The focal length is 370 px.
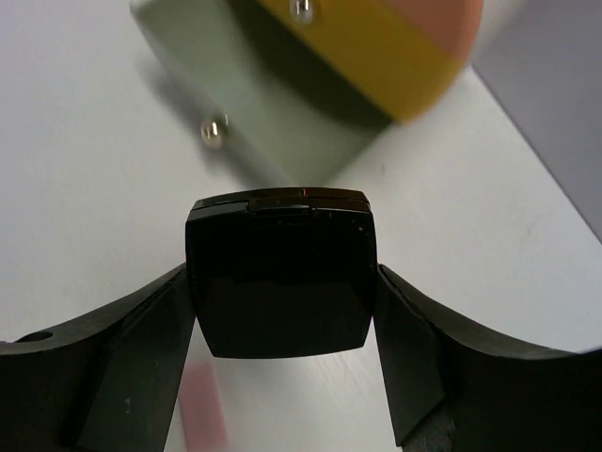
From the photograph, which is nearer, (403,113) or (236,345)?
(236,345)

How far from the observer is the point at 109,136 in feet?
1.191

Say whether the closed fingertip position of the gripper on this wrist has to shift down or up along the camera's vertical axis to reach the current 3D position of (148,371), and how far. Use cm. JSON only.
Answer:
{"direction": "down", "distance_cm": 2.1}

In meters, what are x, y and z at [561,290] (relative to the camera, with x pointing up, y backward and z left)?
(-0.063, -0.389, -0.277)

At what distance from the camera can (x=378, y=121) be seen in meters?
0.309

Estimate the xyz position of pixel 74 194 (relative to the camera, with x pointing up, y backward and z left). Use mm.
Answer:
(35, -348, 216)

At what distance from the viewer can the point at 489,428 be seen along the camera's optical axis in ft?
0.205

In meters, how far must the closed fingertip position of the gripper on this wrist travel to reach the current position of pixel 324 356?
0.223

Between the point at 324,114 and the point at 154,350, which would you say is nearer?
the point at 154,350

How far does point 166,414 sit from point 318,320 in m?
0.061

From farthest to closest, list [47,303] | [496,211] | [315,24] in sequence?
[496,211] > [47,303] > [315,24]

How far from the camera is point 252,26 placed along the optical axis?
1.142 ft

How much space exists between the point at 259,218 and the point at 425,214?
303 millimetres

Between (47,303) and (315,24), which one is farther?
(47,303)

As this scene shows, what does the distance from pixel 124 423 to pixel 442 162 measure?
39.1 centimetres

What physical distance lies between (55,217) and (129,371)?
0.321m

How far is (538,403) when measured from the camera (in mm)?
51

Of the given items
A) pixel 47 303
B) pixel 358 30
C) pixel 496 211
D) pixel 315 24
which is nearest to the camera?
pixel 358 30

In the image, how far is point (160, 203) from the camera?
356 mm

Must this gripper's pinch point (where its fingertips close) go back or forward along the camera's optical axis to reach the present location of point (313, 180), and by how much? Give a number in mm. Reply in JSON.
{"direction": "forward", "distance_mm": 174}

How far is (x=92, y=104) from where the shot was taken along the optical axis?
1.205ft

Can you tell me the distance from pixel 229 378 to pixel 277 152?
0.210 metres

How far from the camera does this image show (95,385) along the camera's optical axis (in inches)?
2.87

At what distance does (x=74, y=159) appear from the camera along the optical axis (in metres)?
0.354

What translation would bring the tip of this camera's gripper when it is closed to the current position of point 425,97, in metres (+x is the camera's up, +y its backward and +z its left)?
(0.111, -0.109, -0.094)

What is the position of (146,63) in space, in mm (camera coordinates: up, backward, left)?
(176, -383, 163)

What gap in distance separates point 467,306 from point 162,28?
1.264ft
